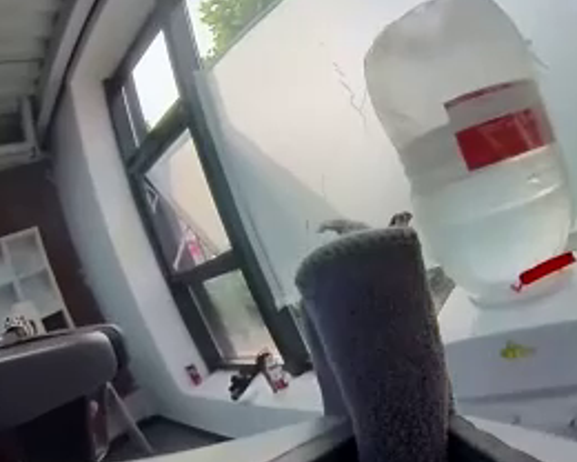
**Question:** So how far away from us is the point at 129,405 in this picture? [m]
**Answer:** 3.07 metres from the camera.

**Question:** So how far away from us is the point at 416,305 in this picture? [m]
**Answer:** 0.08 metres from the camera.

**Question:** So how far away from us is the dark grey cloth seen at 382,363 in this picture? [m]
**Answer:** 0.08 metres from the camera.

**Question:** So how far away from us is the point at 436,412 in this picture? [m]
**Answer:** 0.07 metres from the camera.

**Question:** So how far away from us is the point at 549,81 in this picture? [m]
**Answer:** 0.74 metres from the camera.

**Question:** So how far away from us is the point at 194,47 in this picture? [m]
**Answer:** 1.85 metres from the camera.

